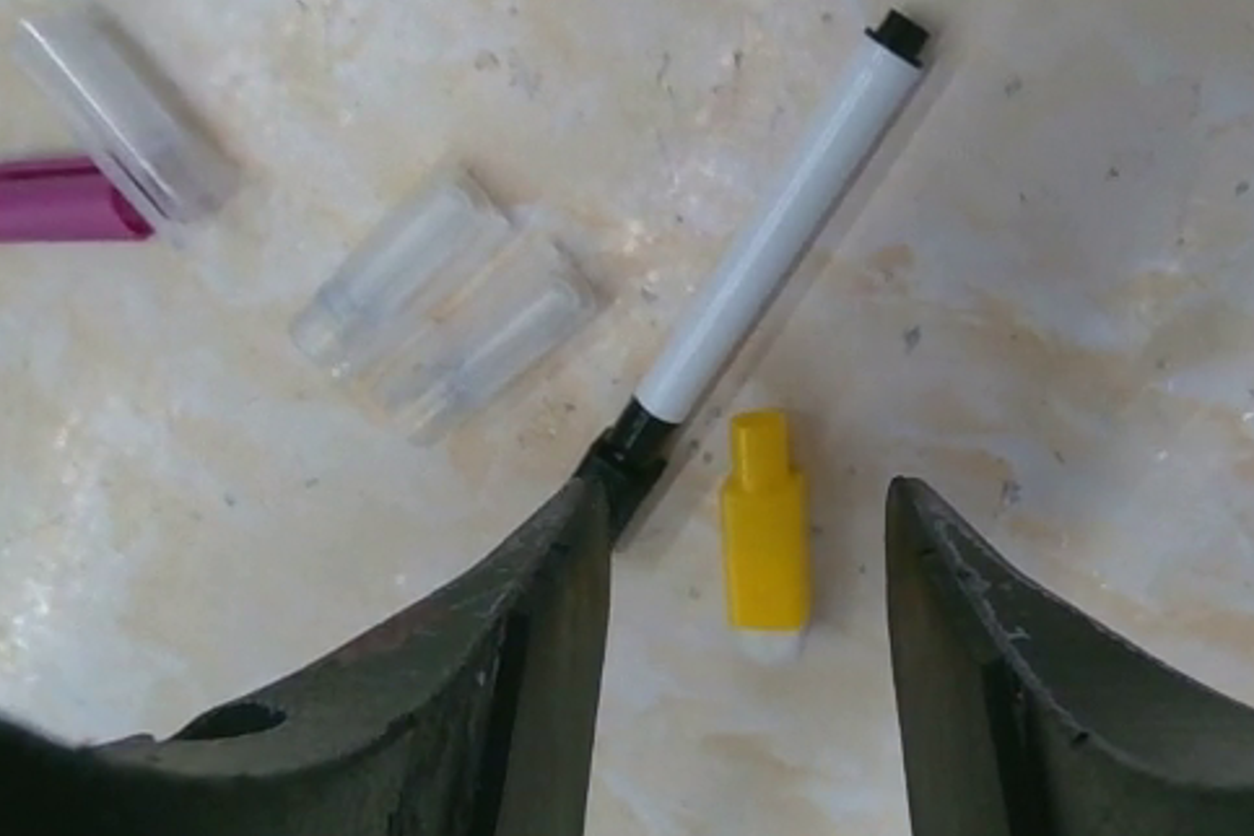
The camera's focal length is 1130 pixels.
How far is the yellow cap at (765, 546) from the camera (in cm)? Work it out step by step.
Physical size: about 3.6 cm
Edges: (756, 411), (772, 629)
Size in pixels = sqrt((772 - 756)^2 + (629 - 411)^2) = 219 px
Depth = focal length * physical size / size in pixels = 1130 * 3.6 / 219 = 18.6 cm
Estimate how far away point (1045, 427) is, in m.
0.177
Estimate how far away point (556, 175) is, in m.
0.181
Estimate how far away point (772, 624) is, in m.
0.182
